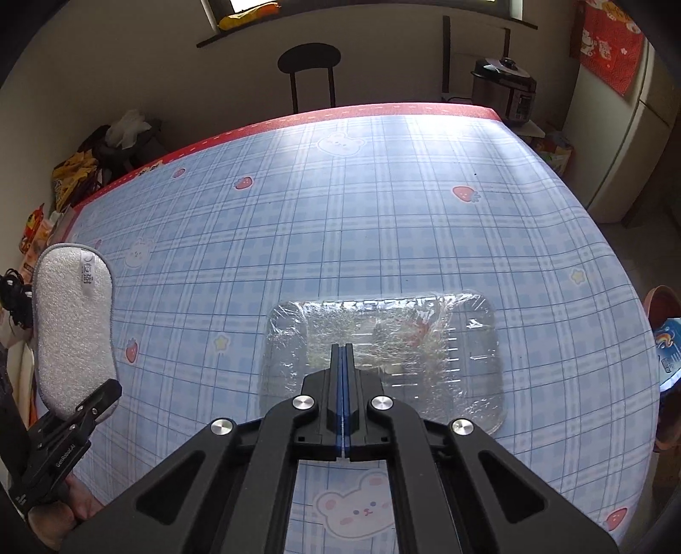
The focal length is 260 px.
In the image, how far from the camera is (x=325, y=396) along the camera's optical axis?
0.286 feet

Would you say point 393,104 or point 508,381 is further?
point 393,104

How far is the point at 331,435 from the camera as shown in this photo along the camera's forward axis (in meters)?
0.07

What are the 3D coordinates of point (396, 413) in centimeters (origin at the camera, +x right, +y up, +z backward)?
(1.8, -4.1, -7.4)

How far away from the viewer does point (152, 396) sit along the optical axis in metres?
0.19

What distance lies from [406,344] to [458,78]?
4.505ft

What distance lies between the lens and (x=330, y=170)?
287mm

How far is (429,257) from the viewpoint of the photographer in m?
0.21

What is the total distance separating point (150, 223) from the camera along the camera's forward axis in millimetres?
317

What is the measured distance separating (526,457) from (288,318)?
0.22 metres

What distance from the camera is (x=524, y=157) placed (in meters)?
0.25

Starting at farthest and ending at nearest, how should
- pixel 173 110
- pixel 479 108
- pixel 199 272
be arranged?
pixel 173 110 > pixel 479 108 > pixel 199 272

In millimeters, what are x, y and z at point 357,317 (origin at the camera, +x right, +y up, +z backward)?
(14, -26, -200)

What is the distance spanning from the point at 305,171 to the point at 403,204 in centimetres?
12.7

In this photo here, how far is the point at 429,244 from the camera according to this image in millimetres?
218

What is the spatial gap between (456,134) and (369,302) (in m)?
0.27

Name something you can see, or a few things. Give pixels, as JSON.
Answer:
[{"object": "clear plastic tray", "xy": [447, 341]}]

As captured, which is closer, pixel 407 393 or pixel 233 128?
pixel 407 393
